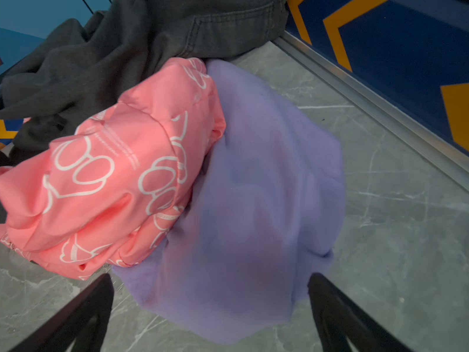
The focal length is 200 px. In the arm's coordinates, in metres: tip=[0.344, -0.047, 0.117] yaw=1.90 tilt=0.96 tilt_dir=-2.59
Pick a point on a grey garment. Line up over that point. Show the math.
Grey garment: pixel (92, 60)
Where the gripper would land: (229, 279)
Gap right in the image ~ -0.096 m
Gap up in the image ~ 0.159 m
Image right, in the arm's axes = (cos(yaw), sin(yaw)) = (cos(1.90), sin(1.90)) = (-0.323, 0.946)
Image up, in the arm's axes = (-sin(yaw), cos(yaw)) = (-0.946, -0.323)
Move = gap right * image right + gap up * image up = -0.096 * (-0.323, 0.946) + 0.159 * (-0.946, -0.323) = (-0.119, -0.142) m
New position = tip + move = (0.344, -0.047) + (-0.119, -0.142) = (0.225, -0.189) m
Length of the move = sqrt((-0.119)**2 + (-0.142)**2) = 0.185 m
Lined up already (within 0.02 m)? 0.185 >= 0.02, so no
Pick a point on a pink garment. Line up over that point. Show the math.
Pink garment: pixel (94, 199)
Where the gripper would land: (229, 279)
Gap right in the image ~ -0.074 m
Gap up in the image ~ 0.044 m
Image right, in the arm's axes = (cos(yaw), sin(yaw)) = (cos(1.90), sin(1.90)) = (-0.323, 0.946)
Image up, in the arm's axes = (-sin(yaw), cos(yaw)) = (-0.946, -0.323)
Move = gap right * image right + gap up * image up = -0.074 * (-0.323, 0.946) + 0.044 * (-0.946, -0.323) = (-0.018, -0.084) m
New position = tip + move = (0.344, -0.047) + (-0.018, -0.084) = (0.326, -0.131) m
Length of the move = sqrt((-0.018)**2 + (-0.084)**2) = 0.086 m
Lined up already (within 0.02 m)? 0.086 >= 0.02, so no
